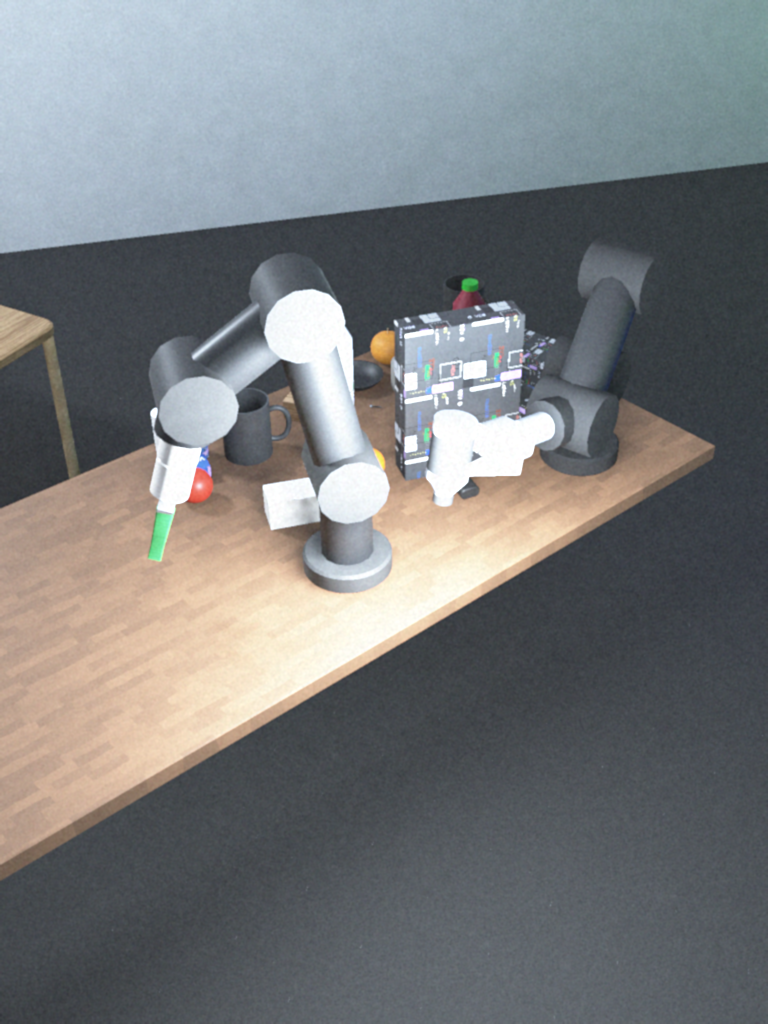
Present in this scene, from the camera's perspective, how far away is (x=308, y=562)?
1897 millimetres

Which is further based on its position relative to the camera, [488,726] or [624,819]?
[488,726]

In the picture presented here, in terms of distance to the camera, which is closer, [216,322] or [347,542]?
[347,542]

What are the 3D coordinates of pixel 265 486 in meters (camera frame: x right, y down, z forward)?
(-0.194, -0.042, 2.026)

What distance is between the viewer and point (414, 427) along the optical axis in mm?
2065

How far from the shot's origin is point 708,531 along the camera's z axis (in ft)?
9.90

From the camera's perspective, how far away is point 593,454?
194.8 centimetres

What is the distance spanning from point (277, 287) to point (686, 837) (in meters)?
1.32

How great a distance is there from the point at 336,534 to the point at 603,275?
2.059 ft

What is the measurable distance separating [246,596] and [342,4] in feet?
9.56

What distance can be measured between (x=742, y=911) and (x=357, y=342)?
216.0 cm

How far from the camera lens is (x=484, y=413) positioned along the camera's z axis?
6.874ft

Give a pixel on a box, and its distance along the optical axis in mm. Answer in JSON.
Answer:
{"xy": [290, 503], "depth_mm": 1999}

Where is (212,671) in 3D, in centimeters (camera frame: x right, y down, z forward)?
(-24.3, 22.6, 175.7)

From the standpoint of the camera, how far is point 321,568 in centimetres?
188.3

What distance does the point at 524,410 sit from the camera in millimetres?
2156

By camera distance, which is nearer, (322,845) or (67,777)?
(67,777)

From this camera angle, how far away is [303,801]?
2.36 metres
